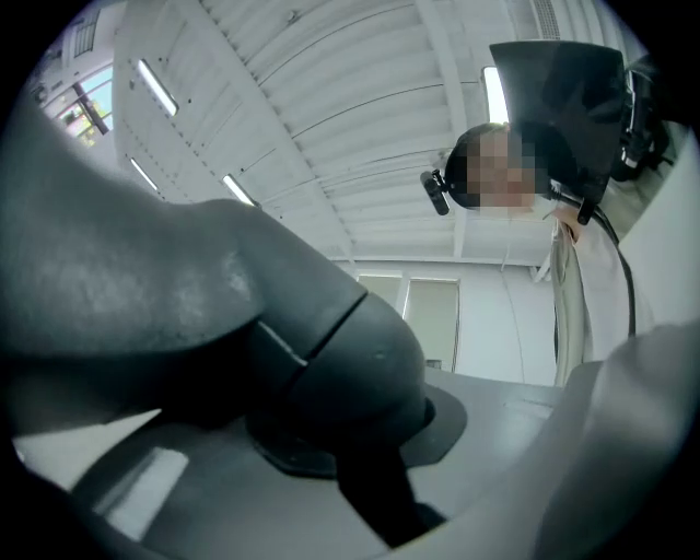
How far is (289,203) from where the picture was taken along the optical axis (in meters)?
2.397

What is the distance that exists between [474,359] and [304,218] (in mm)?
3118

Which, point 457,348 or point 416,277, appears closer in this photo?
point 457,348

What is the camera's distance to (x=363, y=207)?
2087mm

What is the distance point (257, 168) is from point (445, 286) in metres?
3.227

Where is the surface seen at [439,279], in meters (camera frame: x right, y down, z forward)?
(1.376, 0.032, 2.315)

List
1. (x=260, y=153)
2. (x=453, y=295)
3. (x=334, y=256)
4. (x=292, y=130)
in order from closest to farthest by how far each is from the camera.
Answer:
(x=292, y=130)
(x=260, y=153)
(x=453, y=295)
(x=334, y=256)

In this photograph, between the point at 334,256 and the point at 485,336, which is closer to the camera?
the point at 485,336

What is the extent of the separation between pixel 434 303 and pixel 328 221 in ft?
6.275

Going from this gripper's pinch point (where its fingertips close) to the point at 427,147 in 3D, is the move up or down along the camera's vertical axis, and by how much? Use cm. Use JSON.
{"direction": "up", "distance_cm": 125.7}

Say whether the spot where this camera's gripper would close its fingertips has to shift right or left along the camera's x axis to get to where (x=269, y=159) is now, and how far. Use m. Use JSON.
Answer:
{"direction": "left", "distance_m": 1.027}

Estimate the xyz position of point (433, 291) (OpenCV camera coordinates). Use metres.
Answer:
(1.271, 0.211, 2.291)

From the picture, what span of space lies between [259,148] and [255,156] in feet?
0.577

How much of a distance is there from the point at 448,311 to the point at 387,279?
105.0 centimetres

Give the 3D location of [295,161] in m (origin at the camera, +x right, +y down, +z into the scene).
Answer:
(-0.599, -1.332, 1.618)

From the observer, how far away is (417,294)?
2354 millimetres

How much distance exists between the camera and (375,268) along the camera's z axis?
278.3 centimetres

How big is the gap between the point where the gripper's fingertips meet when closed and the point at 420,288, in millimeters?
2532

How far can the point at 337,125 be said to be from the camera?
49.73 inches

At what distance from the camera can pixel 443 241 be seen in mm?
2091

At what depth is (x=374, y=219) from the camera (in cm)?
219.7

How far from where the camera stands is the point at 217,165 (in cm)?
197.3

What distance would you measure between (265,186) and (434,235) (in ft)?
8.466

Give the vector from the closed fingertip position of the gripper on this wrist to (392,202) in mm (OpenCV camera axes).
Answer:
(531, -971, 1782)

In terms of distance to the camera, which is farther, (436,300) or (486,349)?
(436,300)

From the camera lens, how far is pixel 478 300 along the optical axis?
1.847 m

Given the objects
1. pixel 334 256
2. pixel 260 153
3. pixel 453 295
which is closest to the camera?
pixel 260 153
